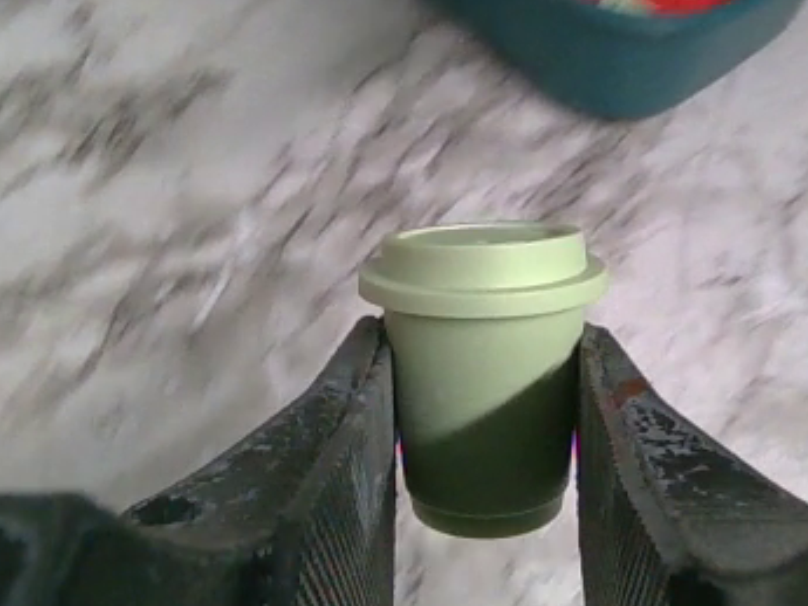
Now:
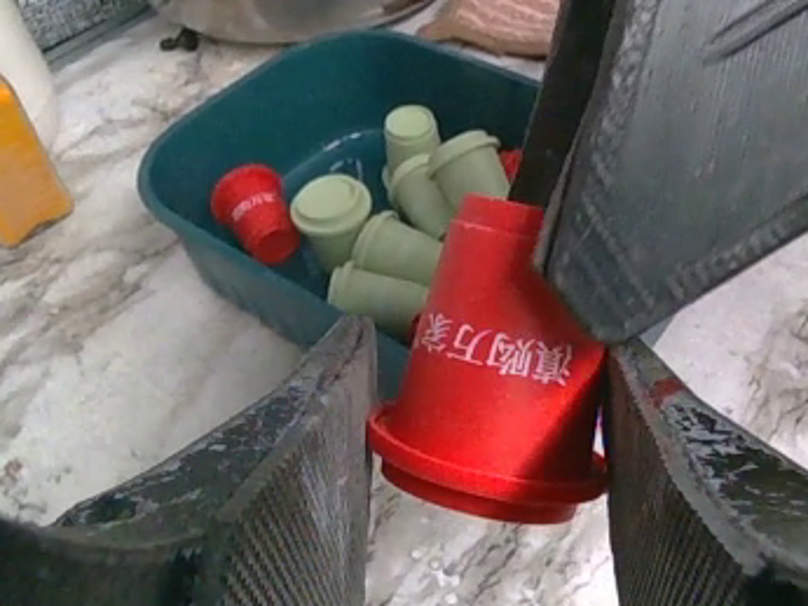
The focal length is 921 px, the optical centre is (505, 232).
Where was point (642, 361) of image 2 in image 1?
on the gripper
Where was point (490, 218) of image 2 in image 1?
moved
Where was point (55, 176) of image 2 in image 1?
out of view
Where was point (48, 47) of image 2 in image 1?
out of view
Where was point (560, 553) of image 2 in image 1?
[622, 209]
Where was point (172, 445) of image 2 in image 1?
[250, 26]
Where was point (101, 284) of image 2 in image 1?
out of view
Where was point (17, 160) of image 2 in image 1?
out of view
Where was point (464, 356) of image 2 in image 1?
moved
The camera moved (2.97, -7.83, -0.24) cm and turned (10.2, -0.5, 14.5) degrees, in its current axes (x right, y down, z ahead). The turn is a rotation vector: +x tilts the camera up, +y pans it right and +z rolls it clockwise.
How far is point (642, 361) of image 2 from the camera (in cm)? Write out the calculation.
Match in image 1: it moves with the camera, so can't triangulate
Depth ≈ 12.2 cm
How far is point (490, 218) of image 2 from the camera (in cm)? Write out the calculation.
Match in image 1: it moved, so can't triangulate
Depth ≈ 13.3 cm
